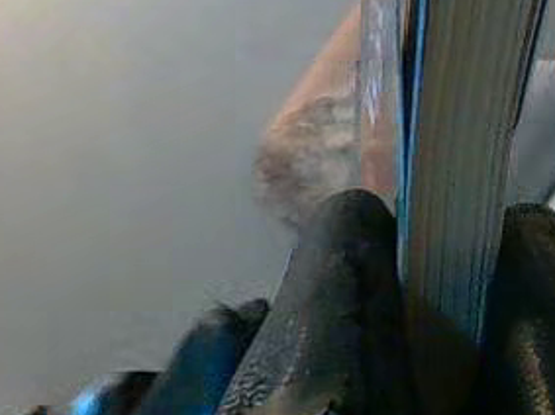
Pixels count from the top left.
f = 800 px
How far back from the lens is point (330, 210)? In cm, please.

about 8.1 centimeters

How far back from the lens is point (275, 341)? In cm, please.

about 6.9 centimeters

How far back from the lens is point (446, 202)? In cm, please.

about 6.7 centimeters

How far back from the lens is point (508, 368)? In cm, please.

about 6.6 centimeters

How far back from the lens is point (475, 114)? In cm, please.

about 6.4 centimeters

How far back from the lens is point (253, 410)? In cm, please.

about 6.5 centimeters

